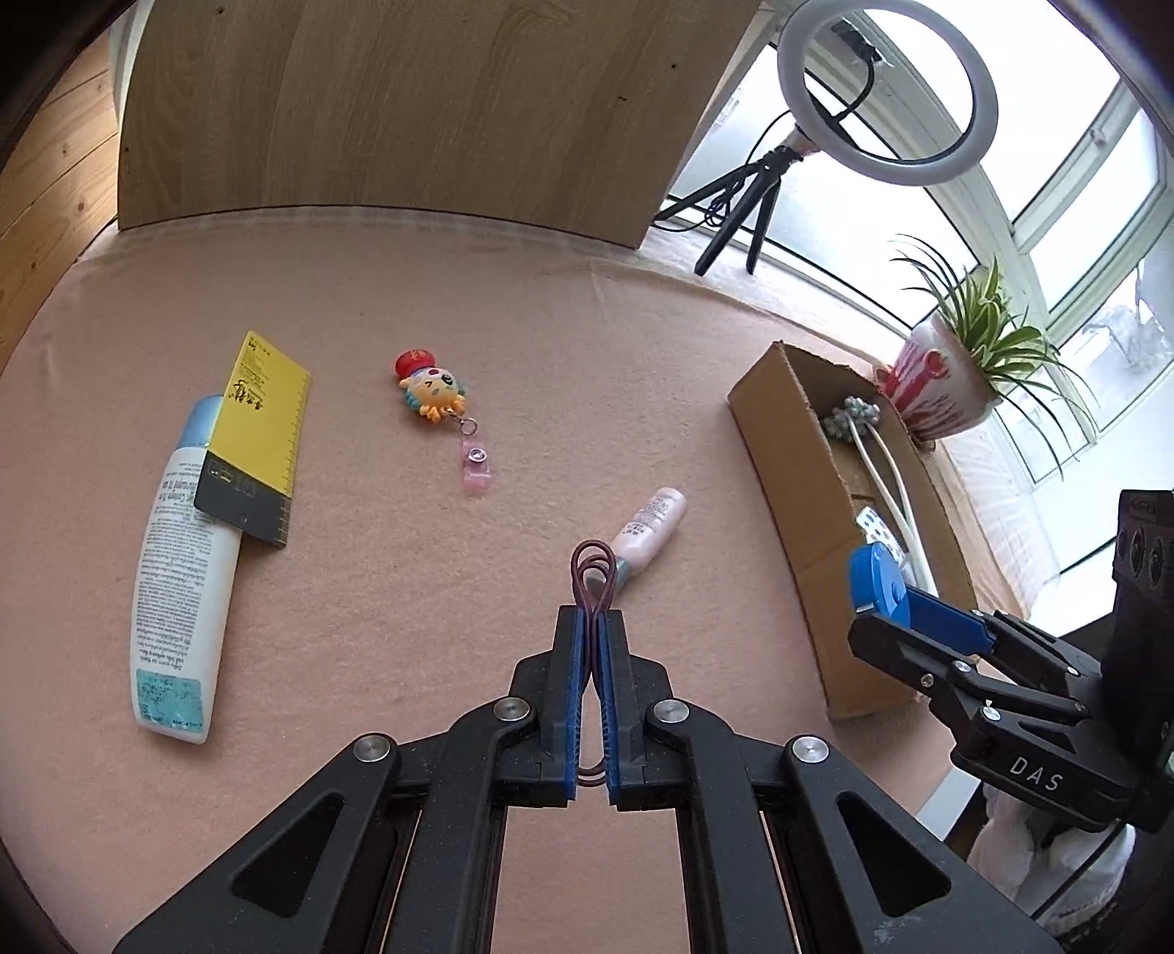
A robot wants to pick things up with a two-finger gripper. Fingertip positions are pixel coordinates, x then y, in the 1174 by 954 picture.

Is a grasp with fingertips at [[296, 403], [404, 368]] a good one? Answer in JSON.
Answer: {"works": false, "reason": "finger_hits_object"}

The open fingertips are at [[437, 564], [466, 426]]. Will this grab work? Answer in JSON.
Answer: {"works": false, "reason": "misses"}

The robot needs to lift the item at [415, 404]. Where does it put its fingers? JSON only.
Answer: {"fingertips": [[383, 404], [473, 382]]}

